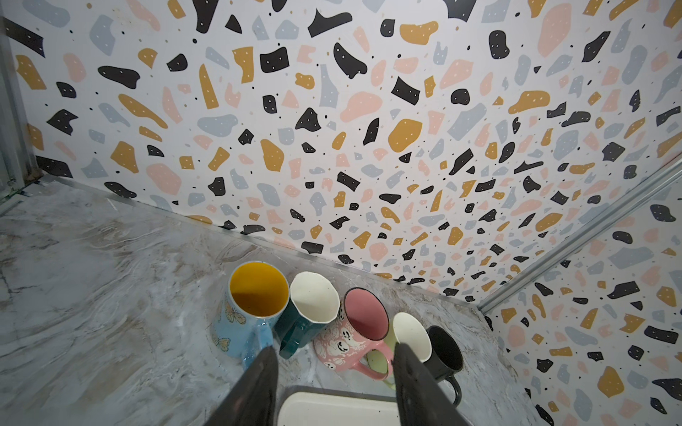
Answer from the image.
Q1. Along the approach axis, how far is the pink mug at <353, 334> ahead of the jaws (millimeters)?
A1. ~187 millimetres.

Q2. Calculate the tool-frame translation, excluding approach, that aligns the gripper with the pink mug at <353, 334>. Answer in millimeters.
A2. 29 millimetres right, 209 millimetres down.

